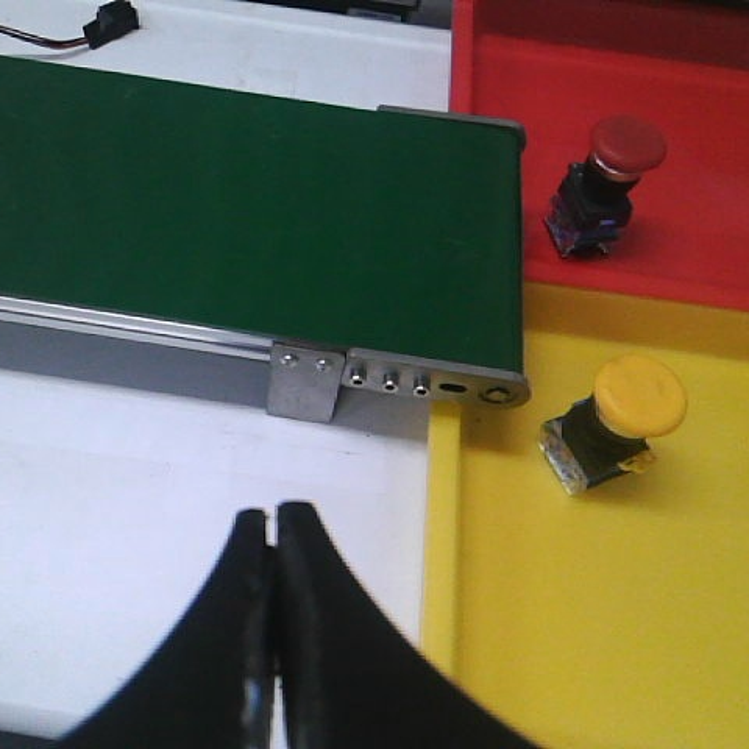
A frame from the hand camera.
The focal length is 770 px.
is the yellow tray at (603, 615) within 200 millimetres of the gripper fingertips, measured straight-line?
No

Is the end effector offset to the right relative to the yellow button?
No

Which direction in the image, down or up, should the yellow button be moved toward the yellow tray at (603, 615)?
Down

